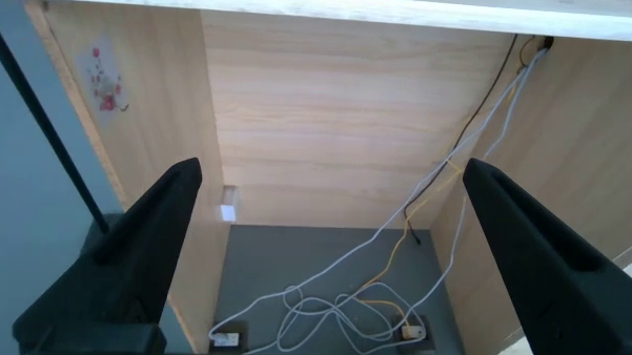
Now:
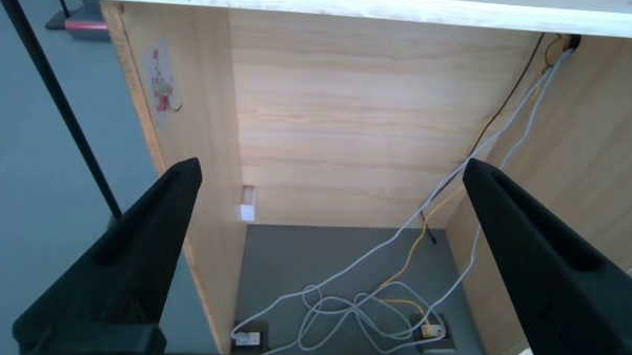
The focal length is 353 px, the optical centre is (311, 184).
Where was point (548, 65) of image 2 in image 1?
[523, 65]
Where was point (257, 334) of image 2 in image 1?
[235, 335]
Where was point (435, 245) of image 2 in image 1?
[419, 245]
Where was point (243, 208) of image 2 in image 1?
[224, 208]
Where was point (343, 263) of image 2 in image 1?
[325, 263]
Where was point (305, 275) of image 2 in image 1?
[287, 276]
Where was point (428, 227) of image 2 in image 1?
[412, 227]
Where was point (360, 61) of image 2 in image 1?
[335, 61]
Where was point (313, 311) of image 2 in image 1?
[293, 312]
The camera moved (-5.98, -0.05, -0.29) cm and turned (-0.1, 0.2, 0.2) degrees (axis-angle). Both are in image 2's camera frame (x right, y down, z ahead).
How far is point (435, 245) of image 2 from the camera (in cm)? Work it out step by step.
In image 1: (419, 245)
Lens distortion: small
Corrected for the turn = (419, 245) rotated by (0.1, -0.2, -0.2) degrees = (418, 244)
Disparity in x = 418 - 435 = -17 px
Pixels from centre = 418 - 311 = 107 px
Depth = (focal length * move right - pixels from centre * move ahead) / disparity = (353 * (-5.98) - 107 * (-0.29)) / (-17) = (-2110.94 - (-31.03)) / (-17) = -2079.91 / (-17) = 122.3 cm
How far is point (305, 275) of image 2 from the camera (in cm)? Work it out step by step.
In image 1: (287, 276)
Lens distortion: small
Corrected for the turn = (287, 276) rotated by (0.1, -0.2, -0.2) degrees = (286, 275)
Disparity in x = 286 - 305 = -19 px
Pixels from centre = 286 - 311 = -25 px
Depth = (focal length * move right - pixels from centre * move ahead) / disparity = (353 * (-5.98) - (-25) * (-0.29)) / (-19) = (-2110.94 - 7.25) / (-19) = -2118.19 / (-19) = 111.5 cm
